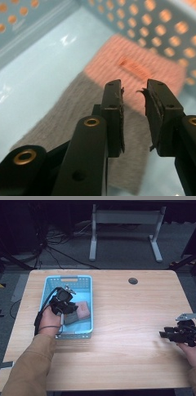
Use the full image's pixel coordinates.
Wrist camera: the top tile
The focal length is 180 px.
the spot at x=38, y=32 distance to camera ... 22 centimetres
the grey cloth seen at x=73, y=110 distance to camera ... 19 centimetres
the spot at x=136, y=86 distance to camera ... 17 centimetres
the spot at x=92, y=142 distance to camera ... 7 centimetres
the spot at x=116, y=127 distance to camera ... 8 centimetres
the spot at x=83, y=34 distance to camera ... 22 centimetres
